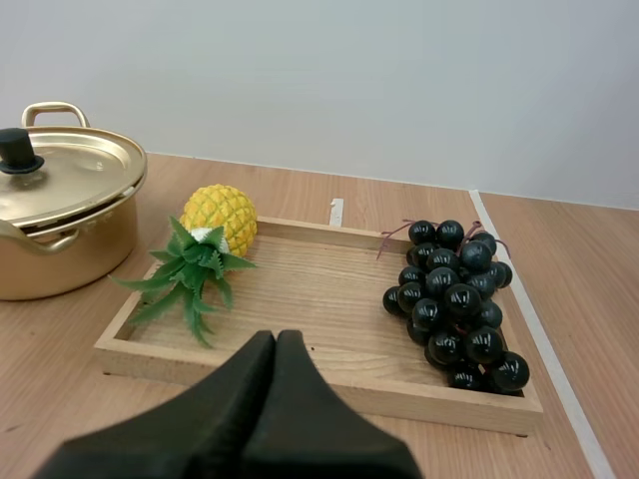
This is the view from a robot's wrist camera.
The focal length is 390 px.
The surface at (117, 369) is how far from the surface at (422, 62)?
The straight-line distance between the surface at (422, 62) and the surface at (117, 369) is 38.6 centimetres.

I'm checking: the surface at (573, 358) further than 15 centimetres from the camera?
yes

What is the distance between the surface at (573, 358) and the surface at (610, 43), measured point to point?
As the crow flies, the surface at (573, 358) to the surface at (610, 43) is 30.9 centimetres.

